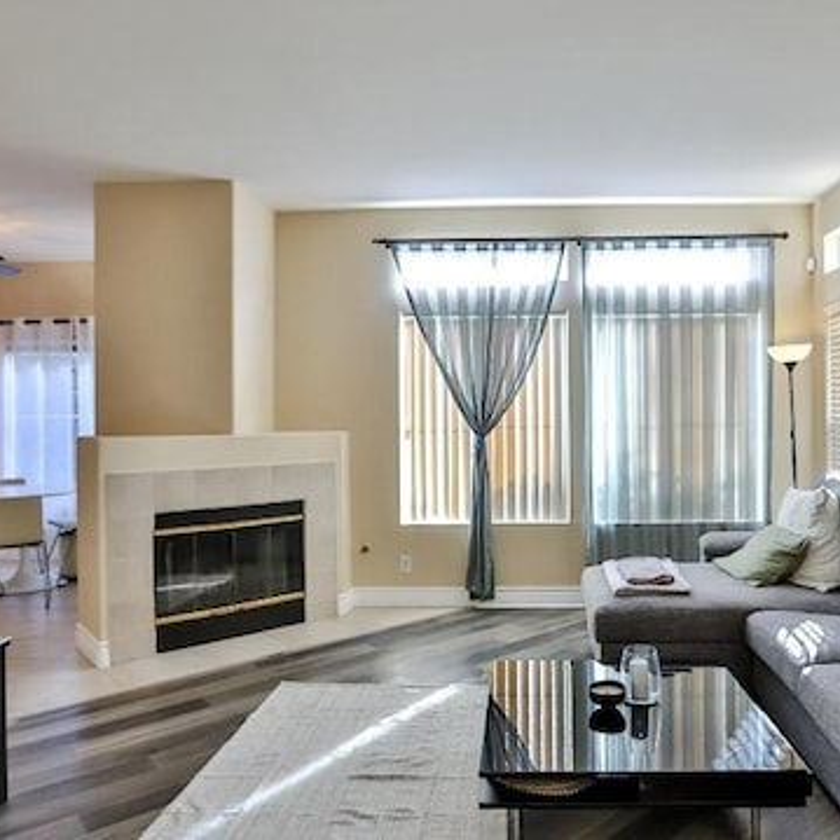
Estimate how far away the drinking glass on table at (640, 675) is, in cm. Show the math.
Edges: (640, 644), (640, 706)
Actual span ≈ 20.5 cm
Apparent span = 706 − 644 = 62 px
Focal length ≈ 770 px
Depth = focal length × actual span / apparent span = 770 × 20.5 / 62 = 254.6 cm
